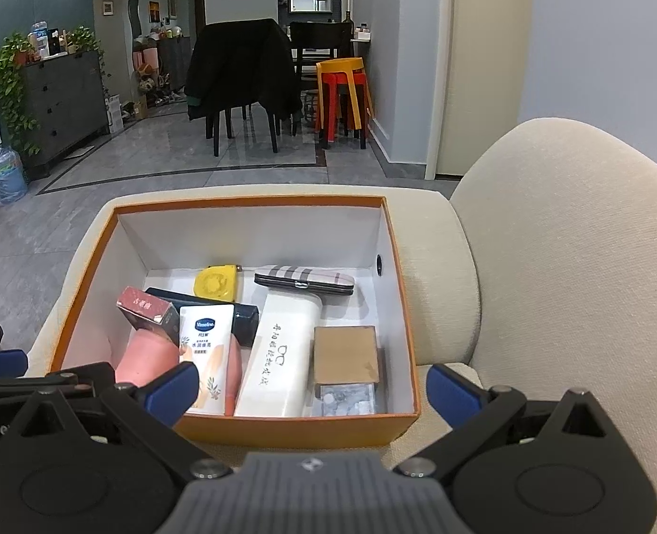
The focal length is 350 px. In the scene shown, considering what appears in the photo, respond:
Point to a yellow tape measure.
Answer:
[216, 283]

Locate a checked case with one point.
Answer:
(303, 281)

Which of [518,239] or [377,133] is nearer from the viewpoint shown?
[518,239]

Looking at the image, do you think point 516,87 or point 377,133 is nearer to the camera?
point 516,87

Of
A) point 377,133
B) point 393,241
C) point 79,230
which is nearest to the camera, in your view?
point 393,241

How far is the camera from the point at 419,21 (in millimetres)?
1317

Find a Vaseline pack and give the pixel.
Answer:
(209,350)

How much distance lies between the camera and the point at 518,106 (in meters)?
1.563

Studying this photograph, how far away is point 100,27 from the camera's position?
104.98 inches

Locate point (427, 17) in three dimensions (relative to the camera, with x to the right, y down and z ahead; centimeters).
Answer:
(46.8, -116.9, 129.9)

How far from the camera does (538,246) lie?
33.0cm

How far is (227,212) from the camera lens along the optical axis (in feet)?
1.120

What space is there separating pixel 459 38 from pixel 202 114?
1500 millimetres

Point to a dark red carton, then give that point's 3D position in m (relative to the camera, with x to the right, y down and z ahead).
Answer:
(147, 310), at (-0.162, 0.038, 0.284)

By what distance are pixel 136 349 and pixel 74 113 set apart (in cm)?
323.1

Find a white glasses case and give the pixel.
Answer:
(284, 350)

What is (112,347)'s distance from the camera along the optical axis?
32.2cm

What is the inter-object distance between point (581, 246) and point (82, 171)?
2.800m

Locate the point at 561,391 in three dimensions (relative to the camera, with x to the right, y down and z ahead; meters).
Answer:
(0.210, 0.108, 0.250)

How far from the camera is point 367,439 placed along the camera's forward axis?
0.256 meters

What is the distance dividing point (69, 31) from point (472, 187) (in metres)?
3.738

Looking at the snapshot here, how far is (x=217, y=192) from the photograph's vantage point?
0.536 metres

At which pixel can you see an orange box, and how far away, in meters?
[301,429], 0.222 meters
